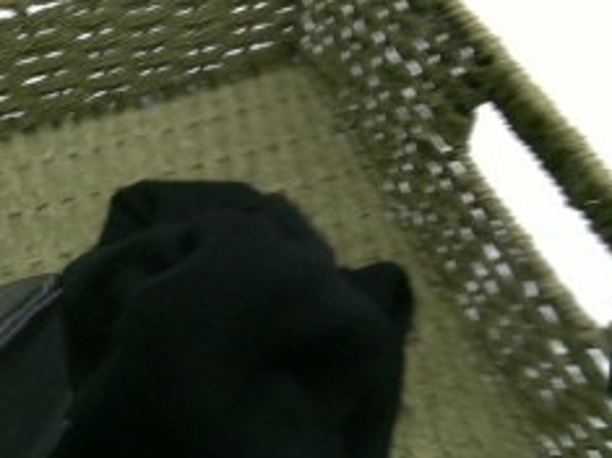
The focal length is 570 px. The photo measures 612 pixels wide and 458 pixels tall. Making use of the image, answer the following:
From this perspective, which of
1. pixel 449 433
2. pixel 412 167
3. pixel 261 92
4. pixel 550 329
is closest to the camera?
pixel 550 329

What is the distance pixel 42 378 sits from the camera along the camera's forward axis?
0.08 metres

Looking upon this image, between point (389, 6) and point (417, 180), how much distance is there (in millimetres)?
72

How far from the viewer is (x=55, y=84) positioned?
0.939 feet

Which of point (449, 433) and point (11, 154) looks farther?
point (11, 154)

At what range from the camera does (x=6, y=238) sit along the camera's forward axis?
10.11 inches

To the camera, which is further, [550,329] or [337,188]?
[337,188]

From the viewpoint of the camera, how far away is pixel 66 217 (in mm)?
266

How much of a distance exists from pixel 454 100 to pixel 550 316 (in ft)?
0.27

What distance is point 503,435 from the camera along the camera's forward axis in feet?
0.73

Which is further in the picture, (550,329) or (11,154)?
(11,154)

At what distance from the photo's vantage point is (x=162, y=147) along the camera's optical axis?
29.5 cm

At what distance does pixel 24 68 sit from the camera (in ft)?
0.90

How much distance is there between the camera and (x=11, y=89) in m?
0.28

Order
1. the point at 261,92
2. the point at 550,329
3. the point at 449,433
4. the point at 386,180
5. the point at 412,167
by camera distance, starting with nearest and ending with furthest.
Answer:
the point at 550,329, the point at 449,433, the point at 412,167, the point at 386,180, the point at 261,92

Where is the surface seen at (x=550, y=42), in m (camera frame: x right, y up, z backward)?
(0.158, 0.120, -0.377)

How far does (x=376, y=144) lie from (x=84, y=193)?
145 millimetres

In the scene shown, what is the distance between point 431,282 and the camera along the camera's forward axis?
0.26 meters

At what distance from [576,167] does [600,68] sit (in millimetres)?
247

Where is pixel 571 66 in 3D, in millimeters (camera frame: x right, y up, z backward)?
(166, 102, -366)

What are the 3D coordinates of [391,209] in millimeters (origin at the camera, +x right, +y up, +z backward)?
(41, 9, -279)

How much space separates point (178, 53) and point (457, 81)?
165mm
